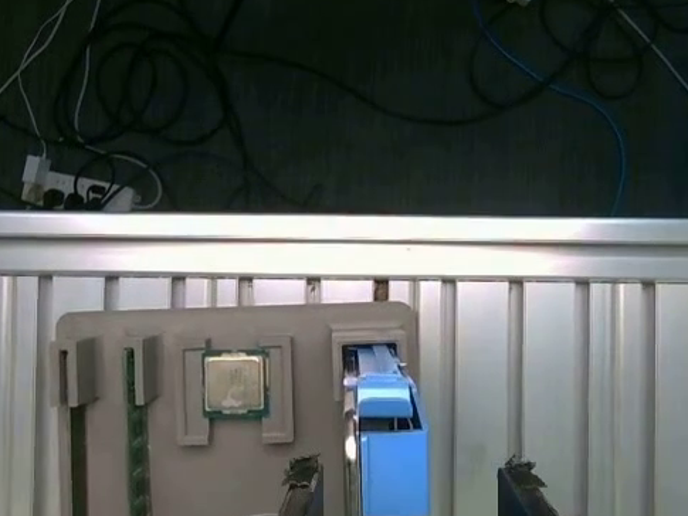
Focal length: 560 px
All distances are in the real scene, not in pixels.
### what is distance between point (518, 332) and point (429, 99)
~914mm

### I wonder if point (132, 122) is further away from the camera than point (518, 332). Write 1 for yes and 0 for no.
1

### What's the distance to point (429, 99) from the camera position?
~1161mm

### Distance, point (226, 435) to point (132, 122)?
~1011mm

